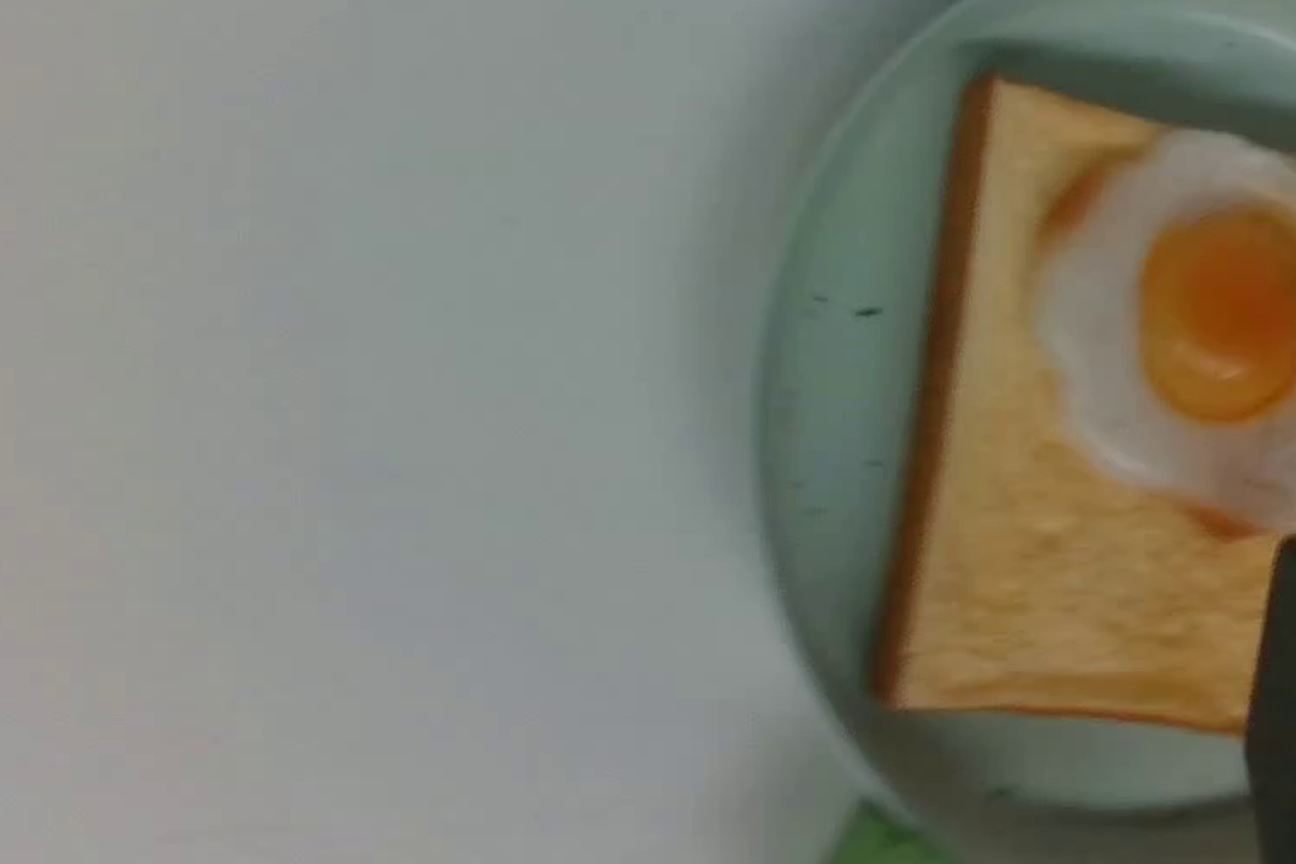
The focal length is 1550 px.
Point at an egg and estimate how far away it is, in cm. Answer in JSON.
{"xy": [1214, 298], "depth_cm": 28.7}
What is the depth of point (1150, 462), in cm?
28.7
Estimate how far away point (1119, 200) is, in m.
0.292
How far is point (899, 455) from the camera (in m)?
0.294
